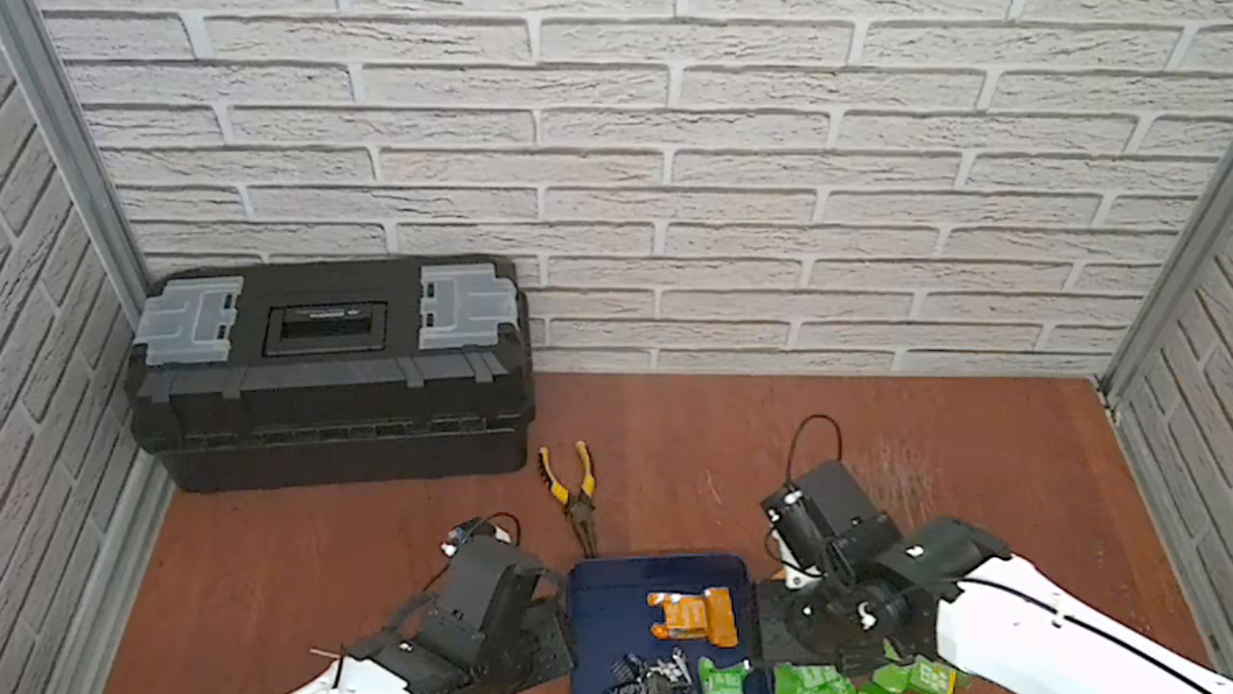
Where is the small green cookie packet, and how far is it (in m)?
(725, 687), 0.942 m
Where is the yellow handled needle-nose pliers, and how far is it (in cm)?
(580, 503), 110.3 cm
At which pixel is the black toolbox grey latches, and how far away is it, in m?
(355, 368), 0.999 m
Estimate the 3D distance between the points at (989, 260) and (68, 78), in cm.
99.1
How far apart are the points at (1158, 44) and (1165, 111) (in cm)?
7.9
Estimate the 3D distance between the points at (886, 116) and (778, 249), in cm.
18.9
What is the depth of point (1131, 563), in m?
1.067
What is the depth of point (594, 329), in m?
1.217
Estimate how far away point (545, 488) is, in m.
1.112
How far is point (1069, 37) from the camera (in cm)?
93.7
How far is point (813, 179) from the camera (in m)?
1.066
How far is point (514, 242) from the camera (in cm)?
112.0
